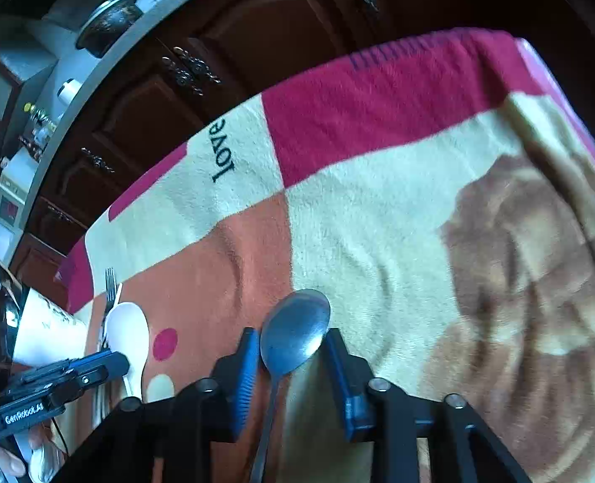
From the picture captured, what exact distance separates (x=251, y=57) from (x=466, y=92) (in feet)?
1.643

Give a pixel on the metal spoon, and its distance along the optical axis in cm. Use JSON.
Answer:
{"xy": [295, 329], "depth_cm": 12.5}

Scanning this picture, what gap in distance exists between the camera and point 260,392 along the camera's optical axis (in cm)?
12.3

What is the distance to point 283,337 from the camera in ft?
0.409

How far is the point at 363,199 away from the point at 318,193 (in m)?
0.032

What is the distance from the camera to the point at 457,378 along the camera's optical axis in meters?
0.084

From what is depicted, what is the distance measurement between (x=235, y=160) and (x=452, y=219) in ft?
0.550

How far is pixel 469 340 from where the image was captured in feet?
0.295

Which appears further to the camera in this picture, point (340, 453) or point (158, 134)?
point (158, 134)

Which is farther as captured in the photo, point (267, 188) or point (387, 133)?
point (267, 188)

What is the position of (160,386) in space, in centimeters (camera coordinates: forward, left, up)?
(15.8, 10.7, -11.1)

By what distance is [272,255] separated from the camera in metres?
0.171

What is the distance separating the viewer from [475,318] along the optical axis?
0.307 feet

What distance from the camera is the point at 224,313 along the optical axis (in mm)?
166

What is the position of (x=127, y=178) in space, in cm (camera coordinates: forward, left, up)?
(69.1, 54.4, 22.3)

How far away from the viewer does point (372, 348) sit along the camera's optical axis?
0.364 ft

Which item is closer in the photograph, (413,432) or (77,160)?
(413,432)

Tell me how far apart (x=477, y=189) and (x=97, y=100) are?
792mm
